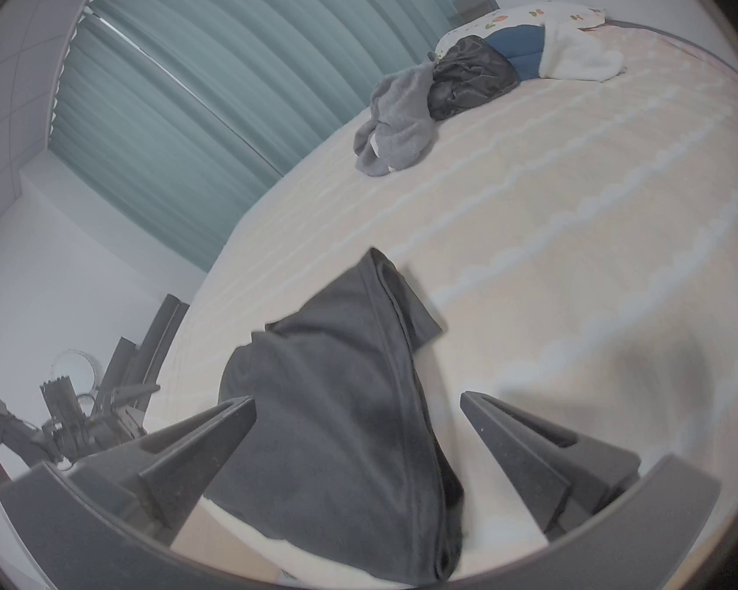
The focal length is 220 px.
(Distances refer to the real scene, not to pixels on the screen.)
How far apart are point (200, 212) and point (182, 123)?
78.8 centimetres

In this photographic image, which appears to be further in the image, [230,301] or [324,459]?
[230,301]

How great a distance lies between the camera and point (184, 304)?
1.97m

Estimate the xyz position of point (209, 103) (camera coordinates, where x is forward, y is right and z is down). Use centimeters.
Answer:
(98.0, -104.2, -127.9)

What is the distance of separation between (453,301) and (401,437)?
10.0 centimetres

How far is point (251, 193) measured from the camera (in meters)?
1.57

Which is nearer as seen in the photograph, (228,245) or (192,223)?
(228,245)

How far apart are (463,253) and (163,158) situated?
219.4 centimetres

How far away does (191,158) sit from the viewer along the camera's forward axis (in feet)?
4.06

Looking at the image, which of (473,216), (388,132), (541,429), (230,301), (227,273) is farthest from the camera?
(227,273)

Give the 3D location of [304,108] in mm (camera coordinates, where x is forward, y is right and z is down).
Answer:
(1136, -396, -1191)

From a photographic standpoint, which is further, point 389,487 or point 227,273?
point 227,273

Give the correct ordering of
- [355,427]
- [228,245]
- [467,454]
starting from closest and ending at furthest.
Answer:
[467,454] < [355,427] < [228,245]

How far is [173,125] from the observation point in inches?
39.58

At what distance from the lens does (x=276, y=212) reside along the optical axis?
0.70 meters

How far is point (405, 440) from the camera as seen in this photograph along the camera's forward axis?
12.3cm

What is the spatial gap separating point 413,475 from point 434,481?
0.01 metres

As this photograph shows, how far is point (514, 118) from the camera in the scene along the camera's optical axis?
0.724 ft

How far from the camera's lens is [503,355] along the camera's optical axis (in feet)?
0.40

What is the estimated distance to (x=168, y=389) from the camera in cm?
51.8

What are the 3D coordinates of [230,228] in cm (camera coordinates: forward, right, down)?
(180.4, -126.9, -60.8)

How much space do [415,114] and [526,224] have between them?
0.854ft

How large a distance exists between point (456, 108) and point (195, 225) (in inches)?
89.74
